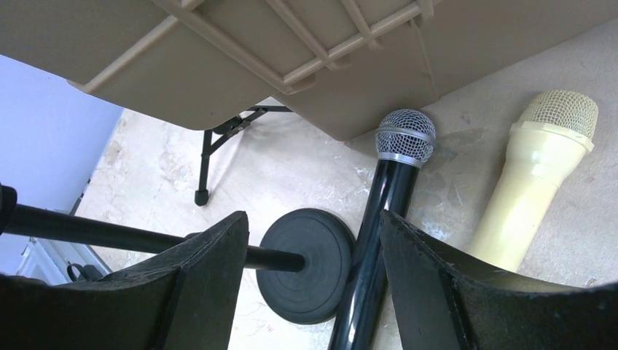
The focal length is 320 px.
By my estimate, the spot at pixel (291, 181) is thirty-five centimetres from the camera.
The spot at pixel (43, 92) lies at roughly fifty-three centimetres from the camera.
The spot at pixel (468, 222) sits twenty-six centimetres from the camera.
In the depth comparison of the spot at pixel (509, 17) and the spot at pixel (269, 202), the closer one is the spot at pixel (509, 17).
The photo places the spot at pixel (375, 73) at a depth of twenty-three centimetres.
